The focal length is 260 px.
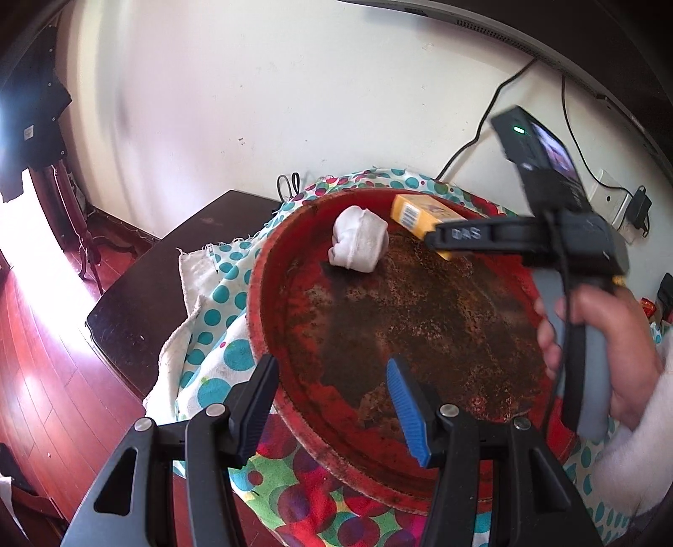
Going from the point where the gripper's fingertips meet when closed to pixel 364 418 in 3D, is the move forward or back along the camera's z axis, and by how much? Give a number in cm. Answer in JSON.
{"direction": "forward", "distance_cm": 2.0}

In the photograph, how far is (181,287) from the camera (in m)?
0.383

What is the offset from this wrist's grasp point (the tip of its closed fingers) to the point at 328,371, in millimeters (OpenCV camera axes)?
(-2, 21, 40)

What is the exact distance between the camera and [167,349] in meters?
0.252

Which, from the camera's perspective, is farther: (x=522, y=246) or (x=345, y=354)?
(x=345, y=354)

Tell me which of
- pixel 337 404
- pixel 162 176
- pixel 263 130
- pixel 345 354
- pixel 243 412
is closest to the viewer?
pixel 243 412

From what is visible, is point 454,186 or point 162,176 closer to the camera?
point 454,186

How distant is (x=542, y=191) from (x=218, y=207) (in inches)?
24.03

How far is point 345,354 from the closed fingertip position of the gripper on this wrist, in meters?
0.053

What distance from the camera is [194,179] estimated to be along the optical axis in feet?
2.126

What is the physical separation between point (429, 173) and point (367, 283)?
30.9 centimetres

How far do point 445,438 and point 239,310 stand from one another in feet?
1.041

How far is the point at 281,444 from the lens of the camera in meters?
0.133

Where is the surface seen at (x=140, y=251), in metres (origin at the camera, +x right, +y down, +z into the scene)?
(-0.967, -0.195, 1.029)

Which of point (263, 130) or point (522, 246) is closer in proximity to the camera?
point (522, 246)

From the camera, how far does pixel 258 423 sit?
79 millimetres

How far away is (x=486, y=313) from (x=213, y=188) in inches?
28.45

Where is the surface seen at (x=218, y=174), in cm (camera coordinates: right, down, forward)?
(-31.0, -31.6, 60.5)

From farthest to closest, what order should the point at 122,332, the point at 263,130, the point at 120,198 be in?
the point at 120,198 → the point at 263,130 → the point at 122,332

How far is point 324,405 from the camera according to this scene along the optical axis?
0.154 meters

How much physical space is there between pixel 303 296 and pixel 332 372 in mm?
70

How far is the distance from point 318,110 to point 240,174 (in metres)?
0.274

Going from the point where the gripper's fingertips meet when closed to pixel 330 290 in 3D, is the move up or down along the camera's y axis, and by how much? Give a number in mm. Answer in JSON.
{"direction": "up", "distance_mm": 35}

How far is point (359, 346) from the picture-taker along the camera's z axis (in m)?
0.186

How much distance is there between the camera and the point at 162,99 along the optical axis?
1.570ft

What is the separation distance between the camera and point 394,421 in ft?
0.494

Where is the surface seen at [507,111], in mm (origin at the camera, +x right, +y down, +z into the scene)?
(113, -115, 106)
